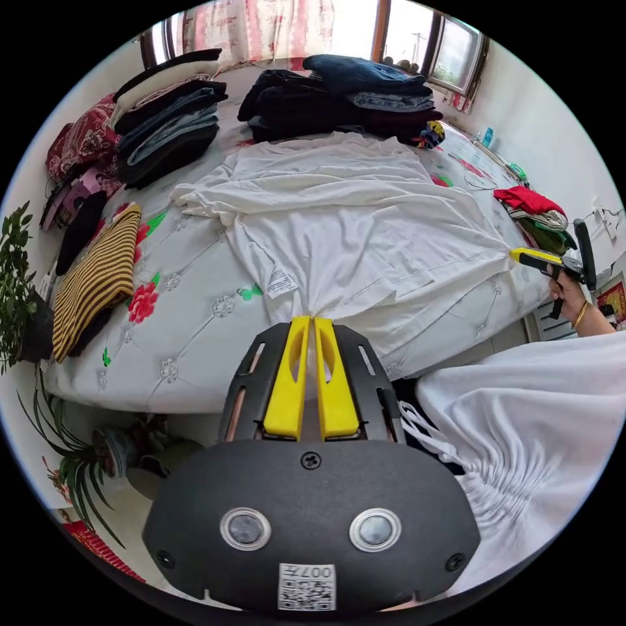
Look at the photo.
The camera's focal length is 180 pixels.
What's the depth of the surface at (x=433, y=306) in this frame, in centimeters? 26.2 centimeters
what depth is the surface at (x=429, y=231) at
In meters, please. 0.309 meters
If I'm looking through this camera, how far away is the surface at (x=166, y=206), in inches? 13.3 inches
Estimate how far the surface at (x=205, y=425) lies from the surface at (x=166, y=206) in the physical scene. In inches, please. 45.8 inches
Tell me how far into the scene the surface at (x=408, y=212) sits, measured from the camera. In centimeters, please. 32.1 centimeters
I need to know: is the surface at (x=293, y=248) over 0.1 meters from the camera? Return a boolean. true
